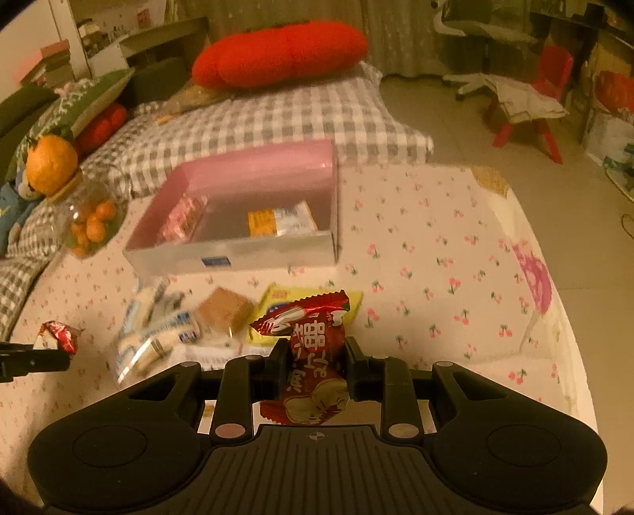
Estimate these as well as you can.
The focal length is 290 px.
Measured from the camera, the farther of the point at (169,161) and the point at (526,184) is the point at (526,184).
The point at (240,325) appears at a camera distance of 25.3 cm.
The point at (300,400) lies at roughly 11.8 cm from the camera.
From where the picture was taken, the point at (330,258) is about 29.1 cm away.
The camera sees the point at (67,269) at a depth of 39.0 cm.
As far as I can tell, the point at (66,273) is 38.6 cm from the camera.
